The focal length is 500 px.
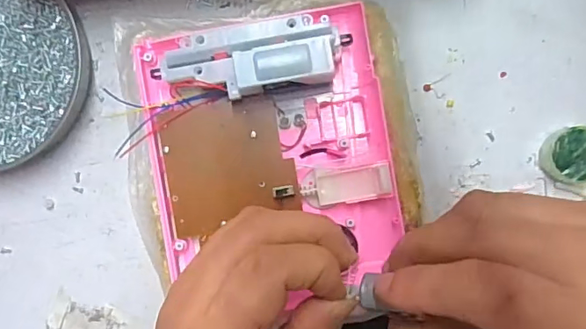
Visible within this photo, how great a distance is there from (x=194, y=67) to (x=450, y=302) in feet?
0.58

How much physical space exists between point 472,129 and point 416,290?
0.554 feet

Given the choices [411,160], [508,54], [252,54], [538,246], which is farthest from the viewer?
[508,54]

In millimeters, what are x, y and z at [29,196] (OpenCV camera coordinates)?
(-177, 22, 329)

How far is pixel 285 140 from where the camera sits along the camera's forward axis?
290mm

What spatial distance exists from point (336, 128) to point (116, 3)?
16.8 centimetres

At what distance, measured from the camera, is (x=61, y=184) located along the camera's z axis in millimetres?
327

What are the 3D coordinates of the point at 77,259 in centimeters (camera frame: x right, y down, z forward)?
(-14.4, 6.4, 32.8)

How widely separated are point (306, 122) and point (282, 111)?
0.01m

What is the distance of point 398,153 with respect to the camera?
275 mm

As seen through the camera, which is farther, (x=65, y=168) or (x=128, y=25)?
(x=65, y=168)

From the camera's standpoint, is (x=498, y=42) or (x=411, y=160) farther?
(x=498, y=42)

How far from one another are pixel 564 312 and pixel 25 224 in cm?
31.8

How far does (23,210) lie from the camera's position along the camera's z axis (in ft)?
1.08

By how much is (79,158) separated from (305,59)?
0.17 m

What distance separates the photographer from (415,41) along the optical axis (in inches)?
12.58

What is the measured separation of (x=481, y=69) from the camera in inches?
12.41

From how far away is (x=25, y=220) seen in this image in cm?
33.0

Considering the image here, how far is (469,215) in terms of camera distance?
184 mm

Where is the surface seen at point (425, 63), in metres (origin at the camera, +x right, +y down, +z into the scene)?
(0.083, -0.063, 0.318)

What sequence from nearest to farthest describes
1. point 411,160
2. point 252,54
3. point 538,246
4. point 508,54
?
point 538,246, point 252,54, point 411,160, point 508,54

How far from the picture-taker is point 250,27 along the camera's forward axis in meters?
0.27

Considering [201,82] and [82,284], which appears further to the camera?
[82,284]
